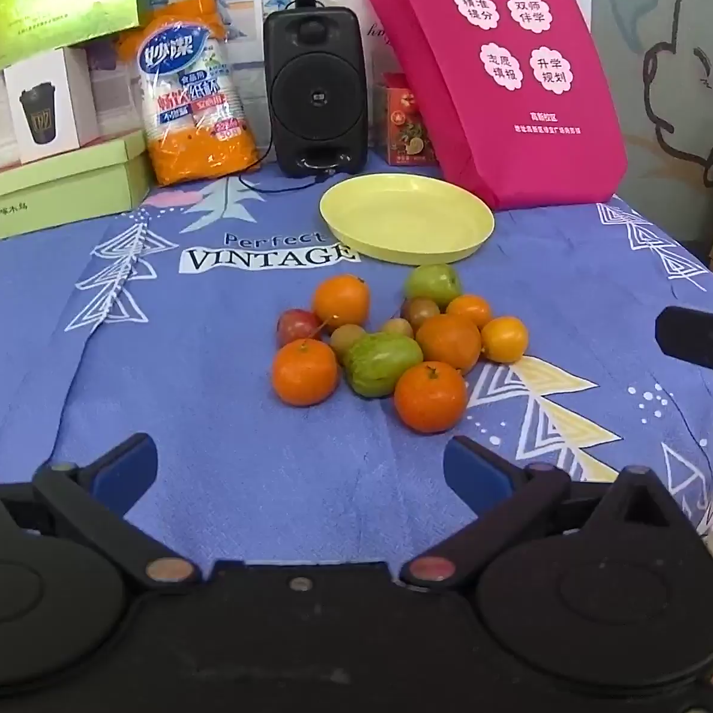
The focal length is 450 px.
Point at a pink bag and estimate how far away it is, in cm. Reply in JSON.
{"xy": [492, 72], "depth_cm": 45.4}
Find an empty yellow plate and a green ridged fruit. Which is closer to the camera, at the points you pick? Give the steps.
Empty yellow plate: pixel (407, 216), depth ≈ 46.6 cm
Green ridged fruit: pixel (381, 364), depth ≈ 25.6 cm
Comparison: 25.6 < 46.6
Closer: green ridged fruit
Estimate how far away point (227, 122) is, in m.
0.554
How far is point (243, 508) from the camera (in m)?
0.212
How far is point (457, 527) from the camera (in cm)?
19.0
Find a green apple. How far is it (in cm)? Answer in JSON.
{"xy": [432, 284], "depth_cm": 31.9}
